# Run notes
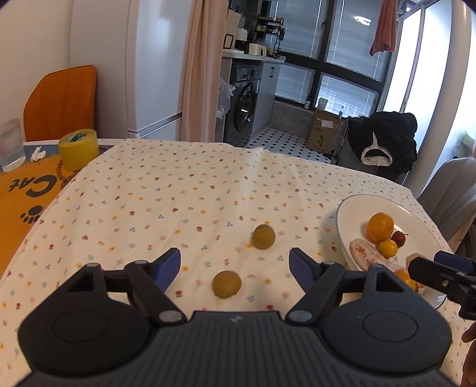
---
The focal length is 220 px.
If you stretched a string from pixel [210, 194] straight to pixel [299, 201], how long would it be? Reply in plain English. approx 132 millimetres
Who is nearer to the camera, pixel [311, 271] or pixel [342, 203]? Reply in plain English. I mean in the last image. Should be pixel [311, 271].
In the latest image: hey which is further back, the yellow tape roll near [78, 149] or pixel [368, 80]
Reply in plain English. Pixel [368, 80] is more distant.
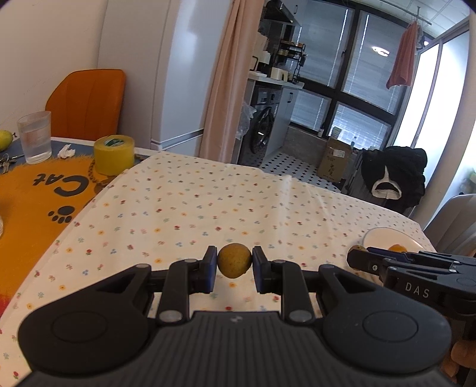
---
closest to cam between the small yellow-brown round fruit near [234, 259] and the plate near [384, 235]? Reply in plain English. It's the small yellow-brown round fruit.
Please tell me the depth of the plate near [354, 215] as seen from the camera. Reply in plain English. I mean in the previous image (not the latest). Looks like 283 millimetres.
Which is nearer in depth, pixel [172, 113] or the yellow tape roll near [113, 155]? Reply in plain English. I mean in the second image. Pretty sure it's the yellow tape roll near [113, 155].
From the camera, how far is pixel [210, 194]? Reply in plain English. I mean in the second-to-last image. Looks like 313 millimetres.
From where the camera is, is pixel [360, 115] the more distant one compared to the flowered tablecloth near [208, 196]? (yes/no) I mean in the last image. Yes.
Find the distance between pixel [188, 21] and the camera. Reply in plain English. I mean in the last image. 632 millimetres from the camera.
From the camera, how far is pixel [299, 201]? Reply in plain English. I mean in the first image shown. Approximately 325 millimetres.
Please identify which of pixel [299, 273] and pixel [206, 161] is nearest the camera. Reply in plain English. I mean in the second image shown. Pixel [299, 273] is nearer.
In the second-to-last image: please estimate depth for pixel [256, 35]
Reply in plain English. The depth is 2125 millimetres.
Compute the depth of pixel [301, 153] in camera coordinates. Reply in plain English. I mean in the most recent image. Pixel [301, 153] sits about 2669 millimetres away.
